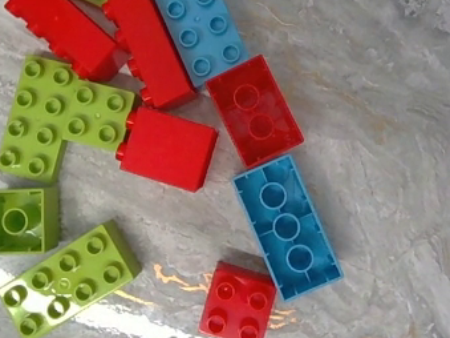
If a text caption were centered exactly between the lime brick at 96,265 and the red lego at 263,129, on which side of the caption would the lime brick at 96,265 be: right or left?
1. right 2. left
2
To drag the lime brick at 96,265 away from the light blue lego at 301,261, should I pull it rightward in the picture?
1. yes 2. no
2
If I poke the light blue lego at 301,261 on its right side, will it slide toward the centre of the photo?
1. no 2. yes
2
